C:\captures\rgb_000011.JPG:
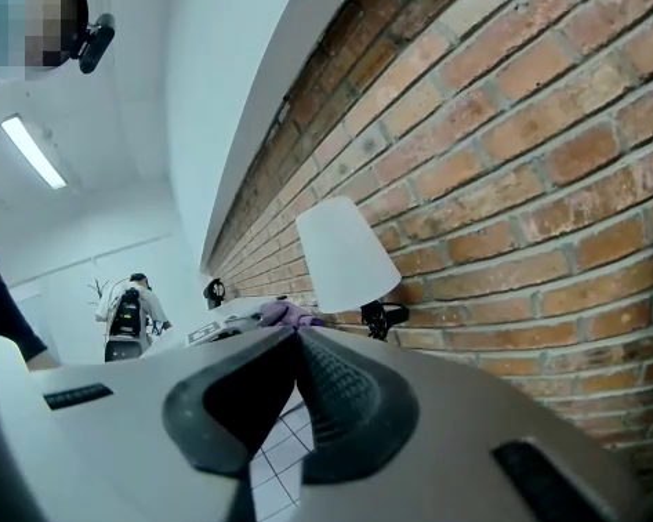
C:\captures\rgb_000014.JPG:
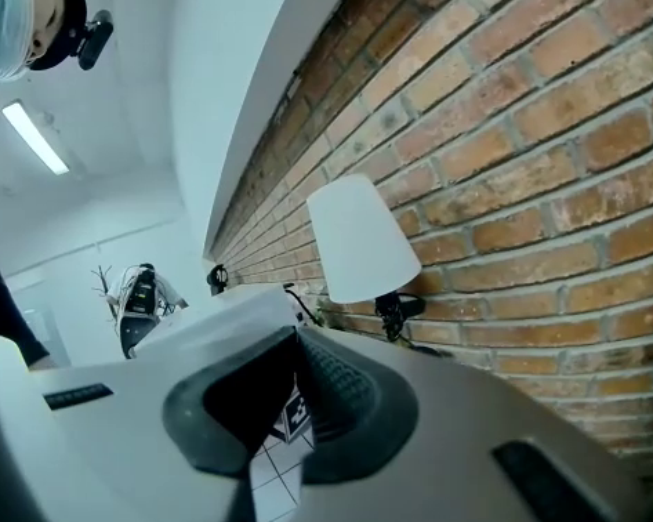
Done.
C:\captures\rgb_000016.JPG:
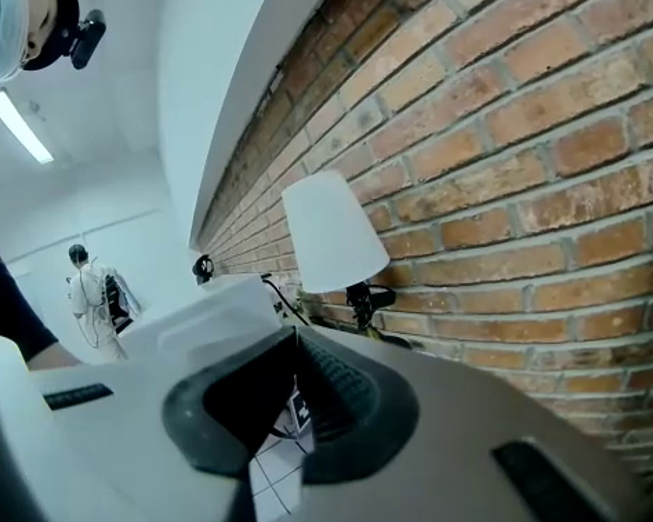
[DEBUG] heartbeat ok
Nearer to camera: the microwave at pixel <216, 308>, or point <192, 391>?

Point <192, 391>

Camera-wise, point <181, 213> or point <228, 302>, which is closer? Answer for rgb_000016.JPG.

Point <228, 302>

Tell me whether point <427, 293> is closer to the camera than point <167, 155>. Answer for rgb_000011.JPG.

Yep

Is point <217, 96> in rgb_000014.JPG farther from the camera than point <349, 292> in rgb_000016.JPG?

Yep

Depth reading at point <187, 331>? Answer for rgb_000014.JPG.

Roughly 11.6 inches

